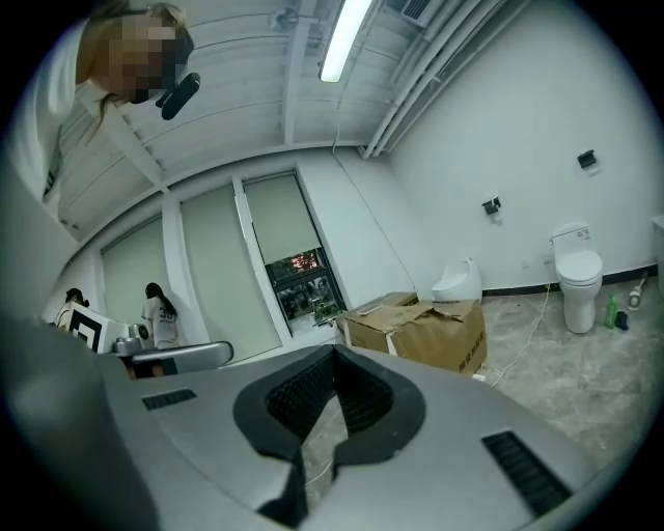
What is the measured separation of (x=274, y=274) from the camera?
6.073 feet

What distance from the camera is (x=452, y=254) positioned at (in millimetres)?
1873

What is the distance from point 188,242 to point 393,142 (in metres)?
3.250

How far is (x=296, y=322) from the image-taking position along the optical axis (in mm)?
1862

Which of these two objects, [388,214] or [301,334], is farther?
[388,214]

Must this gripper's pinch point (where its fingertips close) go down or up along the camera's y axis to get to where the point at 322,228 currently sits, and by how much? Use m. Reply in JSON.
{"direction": "up", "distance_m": 0.511}

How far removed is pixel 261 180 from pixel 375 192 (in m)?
1.644

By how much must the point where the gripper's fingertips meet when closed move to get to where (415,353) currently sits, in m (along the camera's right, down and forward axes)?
(0.374, 0.334, 0.489)

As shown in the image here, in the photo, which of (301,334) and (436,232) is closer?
(301,334)

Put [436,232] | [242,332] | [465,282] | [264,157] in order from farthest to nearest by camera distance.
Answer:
[436,232] → [264,157] → [242,332] → [465,282]

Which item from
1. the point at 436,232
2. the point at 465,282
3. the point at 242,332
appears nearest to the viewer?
the point at 465,282

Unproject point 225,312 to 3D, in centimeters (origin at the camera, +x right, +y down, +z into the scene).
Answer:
(-122.4, 53.0, 154.0)

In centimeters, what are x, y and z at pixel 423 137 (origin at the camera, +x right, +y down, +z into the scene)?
(122.1, -173.5, 156.6)

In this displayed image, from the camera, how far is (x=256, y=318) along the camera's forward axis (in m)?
1.622

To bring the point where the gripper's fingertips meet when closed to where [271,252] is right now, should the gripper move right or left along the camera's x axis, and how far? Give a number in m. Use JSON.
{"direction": "left", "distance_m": 0.747}

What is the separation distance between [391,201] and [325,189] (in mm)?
1020

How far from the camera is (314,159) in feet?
6.581

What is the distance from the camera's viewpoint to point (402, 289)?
1972 mm

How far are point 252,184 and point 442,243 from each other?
281.8 centimetres

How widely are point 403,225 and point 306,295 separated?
1.690 m

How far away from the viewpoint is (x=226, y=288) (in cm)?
158.6

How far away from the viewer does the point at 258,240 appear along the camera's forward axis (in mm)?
1806

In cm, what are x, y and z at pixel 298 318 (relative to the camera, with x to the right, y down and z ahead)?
(-43.4, 66.0, 187.6)

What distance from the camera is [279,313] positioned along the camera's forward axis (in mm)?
1602

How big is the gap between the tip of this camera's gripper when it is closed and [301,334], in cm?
189.5

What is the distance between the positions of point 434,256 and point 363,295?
4.423 feet
